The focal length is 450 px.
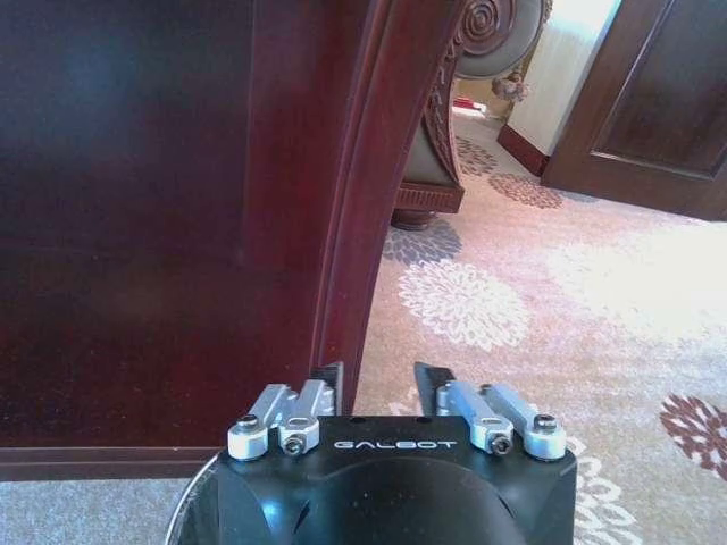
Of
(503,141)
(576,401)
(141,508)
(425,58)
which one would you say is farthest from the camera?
(503,141)

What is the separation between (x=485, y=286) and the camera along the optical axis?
1187 mm

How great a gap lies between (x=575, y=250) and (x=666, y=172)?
2.355 feet

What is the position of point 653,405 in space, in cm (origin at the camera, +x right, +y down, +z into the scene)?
(64.6, 28.4, 96.3)

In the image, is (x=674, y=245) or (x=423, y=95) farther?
(x=674, y=245)

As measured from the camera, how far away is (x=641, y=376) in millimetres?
1029

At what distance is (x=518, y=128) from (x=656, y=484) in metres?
1.664

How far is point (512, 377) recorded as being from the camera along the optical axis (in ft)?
3.094

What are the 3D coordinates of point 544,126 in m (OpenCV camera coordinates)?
(0.792, -0.635, 1.877)

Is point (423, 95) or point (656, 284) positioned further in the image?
point (656, 284)

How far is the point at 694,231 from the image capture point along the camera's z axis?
5.893 ft

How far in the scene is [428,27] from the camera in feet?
1.193

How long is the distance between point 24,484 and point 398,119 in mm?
667

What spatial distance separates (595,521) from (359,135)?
2.391 ft

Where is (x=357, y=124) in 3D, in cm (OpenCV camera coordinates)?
(-0.1, -14.3, 41.7)

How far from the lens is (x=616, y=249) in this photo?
1511 mm

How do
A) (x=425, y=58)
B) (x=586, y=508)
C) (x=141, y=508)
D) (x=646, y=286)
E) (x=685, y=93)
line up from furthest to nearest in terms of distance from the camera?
(x=685, y=93), (x=646, y=286), (x=586, y=508), (x=141, y=508), (x=425, y=58)

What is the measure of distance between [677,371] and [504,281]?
0.458m

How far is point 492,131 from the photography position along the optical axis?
2279 mm

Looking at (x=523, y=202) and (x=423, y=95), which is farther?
(x=523, y=202)

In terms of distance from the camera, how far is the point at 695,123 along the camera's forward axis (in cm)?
167.7

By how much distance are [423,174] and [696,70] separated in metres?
1.186

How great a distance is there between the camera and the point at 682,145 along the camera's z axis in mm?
1736
